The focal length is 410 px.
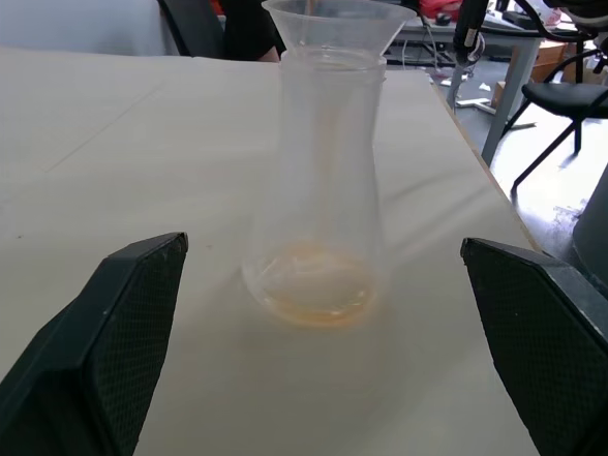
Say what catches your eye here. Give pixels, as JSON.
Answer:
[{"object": "transparent funnel", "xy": [337, 20]}, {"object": "clear bottle", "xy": [323, 182]}, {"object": "desk", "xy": [504, 46]}, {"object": "shallow orange pool", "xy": [317, 290]}]

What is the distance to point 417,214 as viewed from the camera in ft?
1.013

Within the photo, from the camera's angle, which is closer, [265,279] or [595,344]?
[595,344]

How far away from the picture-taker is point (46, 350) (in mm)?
56

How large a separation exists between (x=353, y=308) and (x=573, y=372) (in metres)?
0.153

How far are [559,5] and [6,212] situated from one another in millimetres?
436

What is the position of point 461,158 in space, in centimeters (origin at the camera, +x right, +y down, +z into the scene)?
(15.4, -6.8, 40.0)

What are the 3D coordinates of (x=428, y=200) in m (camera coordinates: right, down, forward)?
(0.100, -0.022, 0.329)

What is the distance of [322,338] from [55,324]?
0.502ft

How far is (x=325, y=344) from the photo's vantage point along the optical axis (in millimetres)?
198

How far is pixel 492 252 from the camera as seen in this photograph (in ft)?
0.300

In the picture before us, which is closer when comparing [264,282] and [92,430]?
[92,430]

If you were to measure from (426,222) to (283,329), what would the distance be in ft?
0.488

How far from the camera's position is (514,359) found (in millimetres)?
81

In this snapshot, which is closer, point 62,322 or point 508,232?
point 62,322

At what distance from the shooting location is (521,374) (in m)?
0.078

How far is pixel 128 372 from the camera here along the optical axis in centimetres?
6.7

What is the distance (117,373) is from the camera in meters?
0.063
